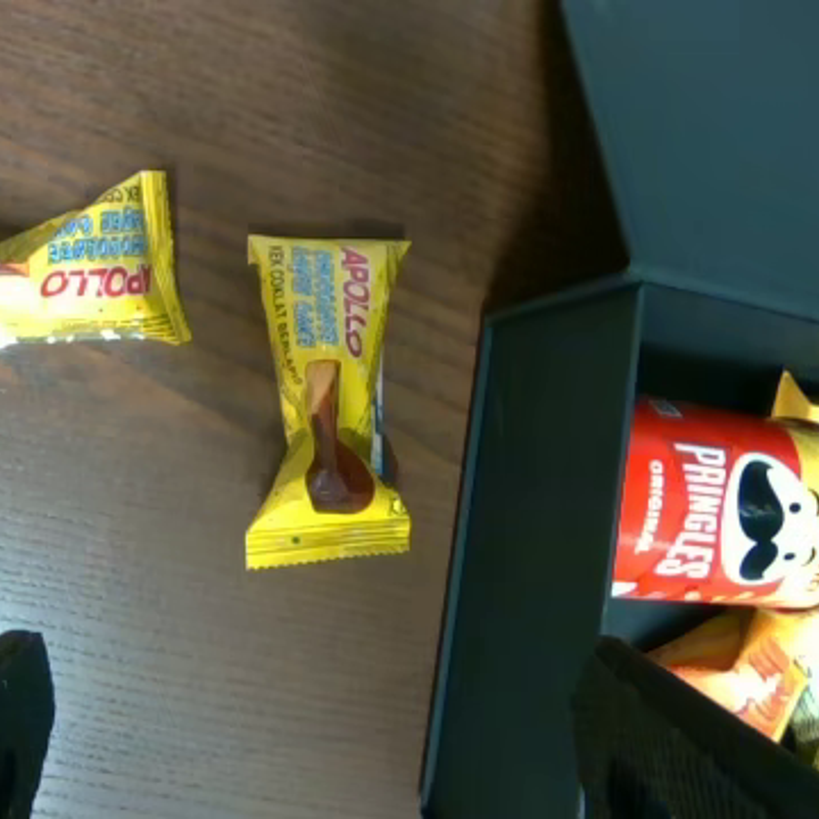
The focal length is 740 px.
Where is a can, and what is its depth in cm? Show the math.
Position in the image: (749, 522)
Edge pixels: (742, 603), (762, 420)
Span in pixels = sqrt((762 - 742)^2 + (603 - 420)^2) = 184 px
True span: about 5.6 cm
Distance = focal length * true span / span in pixels = 740 * 5.6 / 184 = 22.5 cm
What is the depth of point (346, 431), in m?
0.232
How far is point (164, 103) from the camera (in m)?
0.246
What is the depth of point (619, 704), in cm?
8.5
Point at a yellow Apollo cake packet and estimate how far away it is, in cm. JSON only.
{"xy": [71, 283], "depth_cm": 20.7}
